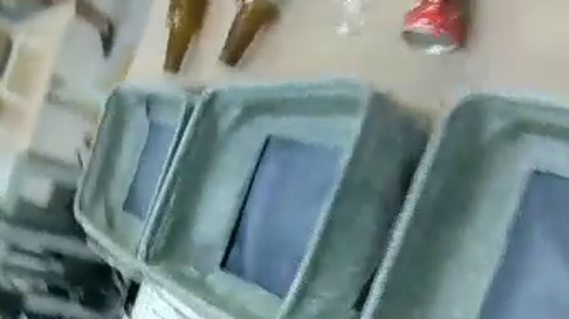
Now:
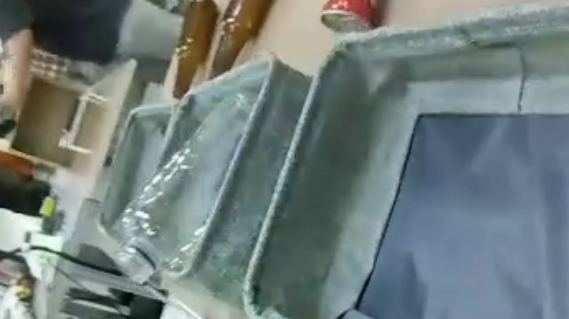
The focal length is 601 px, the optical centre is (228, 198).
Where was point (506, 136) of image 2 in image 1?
out of view
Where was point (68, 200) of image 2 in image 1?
out of view
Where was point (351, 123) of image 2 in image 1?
[461, 174]
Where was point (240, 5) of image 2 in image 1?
out of view
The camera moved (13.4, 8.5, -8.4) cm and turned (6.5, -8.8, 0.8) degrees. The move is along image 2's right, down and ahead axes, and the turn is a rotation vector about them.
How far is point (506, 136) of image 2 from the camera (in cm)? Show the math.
Match in image 1: out of view, so can't triangulate
Estimated depth ≈ 36.2 cm
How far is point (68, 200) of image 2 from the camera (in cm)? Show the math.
Match in image 1: out of view, so can't triangulate
Estimated depth ≈ 270.9 cm
